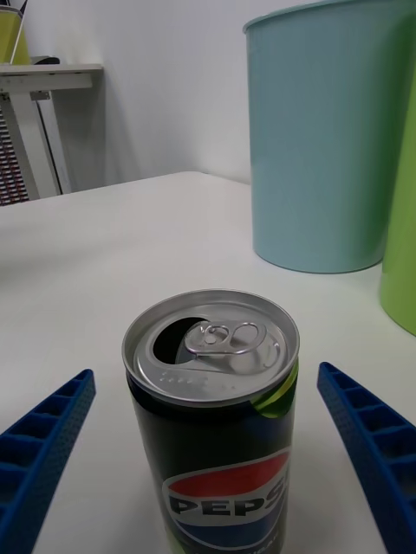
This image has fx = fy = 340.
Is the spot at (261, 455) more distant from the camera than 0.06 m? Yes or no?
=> yes
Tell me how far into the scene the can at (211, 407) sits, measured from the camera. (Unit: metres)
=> 0.080
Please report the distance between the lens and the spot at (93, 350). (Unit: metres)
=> 0.261
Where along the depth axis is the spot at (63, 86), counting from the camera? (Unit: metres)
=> 1.302
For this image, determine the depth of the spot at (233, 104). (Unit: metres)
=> 0.687
